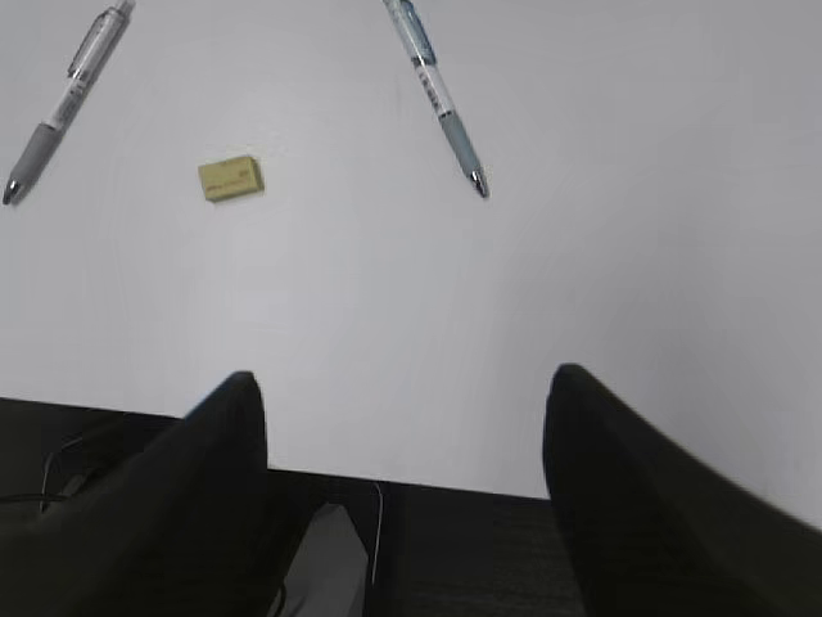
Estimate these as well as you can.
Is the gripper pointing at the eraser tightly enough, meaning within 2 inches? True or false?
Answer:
false
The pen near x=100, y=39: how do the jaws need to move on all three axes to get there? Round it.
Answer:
left by 7 inches / up by 2 inches / forward by 12 inches
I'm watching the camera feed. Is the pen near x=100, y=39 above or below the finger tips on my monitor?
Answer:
above
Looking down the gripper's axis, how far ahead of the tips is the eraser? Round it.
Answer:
around 11 inches
